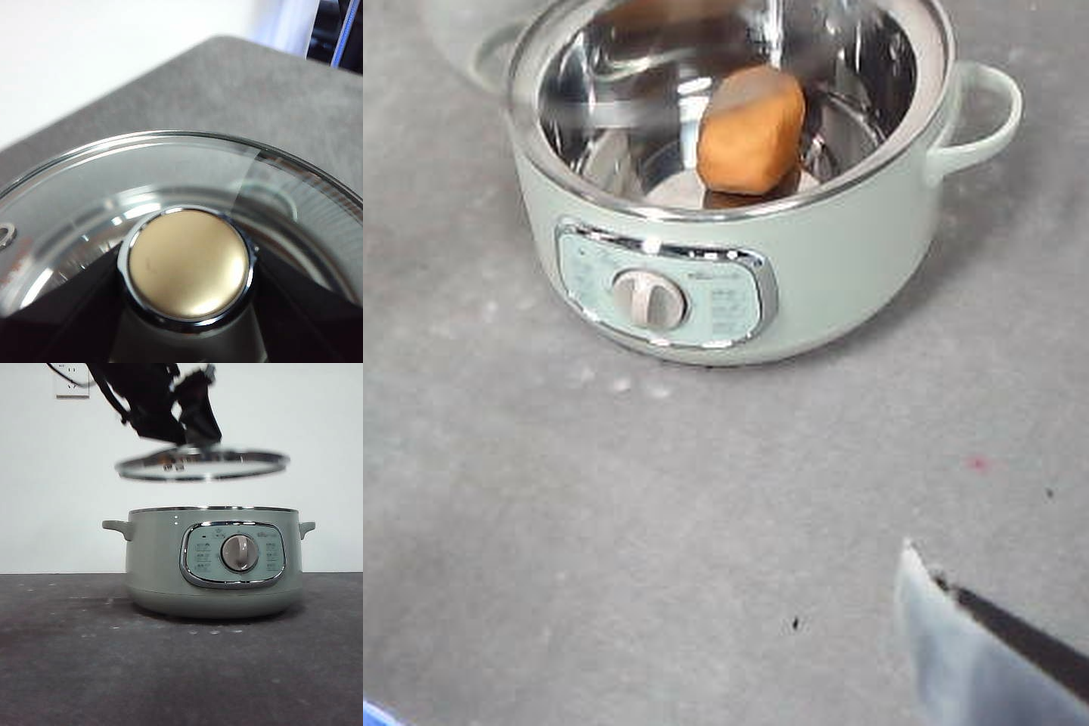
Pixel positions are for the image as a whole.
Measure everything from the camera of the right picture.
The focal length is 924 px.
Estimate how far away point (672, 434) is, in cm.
52.5
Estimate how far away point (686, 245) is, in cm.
44.2
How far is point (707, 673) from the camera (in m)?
0.447
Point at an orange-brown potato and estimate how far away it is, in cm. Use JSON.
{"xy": [753, 128], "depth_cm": 51.4}
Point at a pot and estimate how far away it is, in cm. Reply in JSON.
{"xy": [738, 243], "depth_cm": 43.8}
